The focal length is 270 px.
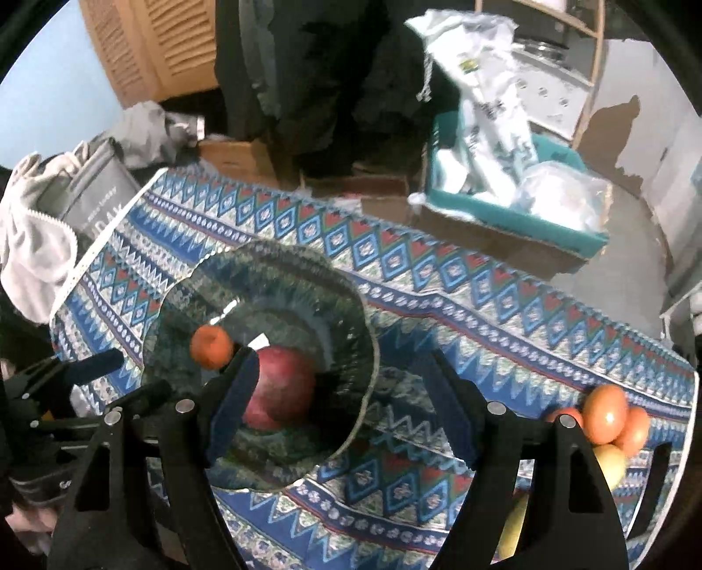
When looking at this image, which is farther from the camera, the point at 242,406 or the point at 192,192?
the point at 192,192

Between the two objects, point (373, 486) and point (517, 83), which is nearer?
point (373, 486)

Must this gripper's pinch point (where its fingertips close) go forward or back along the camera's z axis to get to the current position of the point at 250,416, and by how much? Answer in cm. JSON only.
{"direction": "forward", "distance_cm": 5.8}

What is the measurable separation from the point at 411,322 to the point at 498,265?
0.382ft

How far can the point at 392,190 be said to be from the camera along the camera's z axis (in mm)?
659

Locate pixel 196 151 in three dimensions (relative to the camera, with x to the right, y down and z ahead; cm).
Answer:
(-50.8, -47.1, 78.6)

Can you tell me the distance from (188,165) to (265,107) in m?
0.457

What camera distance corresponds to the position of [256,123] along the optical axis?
50.6 centimetres

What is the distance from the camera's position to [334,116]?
1.474 feet

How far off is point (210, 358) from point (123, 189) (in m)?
0.532

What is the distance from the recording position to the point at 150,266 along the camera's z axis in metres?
0.345

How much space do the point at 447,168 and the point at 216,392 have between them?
48.6cm

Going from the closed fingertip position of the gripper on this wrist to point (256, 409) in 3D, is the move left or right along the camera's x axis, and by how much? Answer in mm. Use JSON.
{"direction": "left", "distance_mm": 65}

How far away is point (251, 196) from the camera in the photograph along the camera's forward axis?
0.355 meters

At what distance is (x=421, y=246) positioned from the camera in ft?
0.941

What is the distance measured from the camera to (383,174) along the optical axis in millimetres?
699

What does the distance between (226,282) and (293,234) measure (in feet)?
0.335

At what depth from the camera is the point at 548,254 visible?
0.367 meters

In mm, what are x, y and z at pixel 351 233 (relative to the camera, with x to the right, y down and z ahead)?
(14, -57, 307)

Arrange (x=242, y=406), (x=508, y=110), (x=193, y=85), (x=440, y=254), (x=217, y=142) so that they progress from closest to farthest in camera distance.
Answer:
(x=242, y=406) → (x=440, y=254) → (x=508, y=110) → (x=193, y=85) → (x=217, y=142)

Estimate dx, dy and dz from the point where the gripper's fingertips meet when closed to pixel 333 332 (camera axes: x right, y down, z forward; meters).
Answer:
(-0.007, 0.009, 0.122)

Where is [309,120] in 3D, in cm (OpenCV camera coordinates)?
(-5.5, -29.8, 42.9)

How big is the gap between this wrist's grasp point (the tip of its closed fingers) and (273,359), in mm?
96

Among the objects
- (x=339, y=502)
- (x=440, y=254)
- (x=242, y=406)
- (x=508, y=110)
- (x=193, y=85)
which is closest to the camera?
(x=242, y=406)

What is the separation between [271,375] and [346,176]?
65.5cm

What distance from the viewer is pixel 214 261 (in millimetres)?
303

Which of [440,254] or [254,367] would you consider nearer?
[254,367]
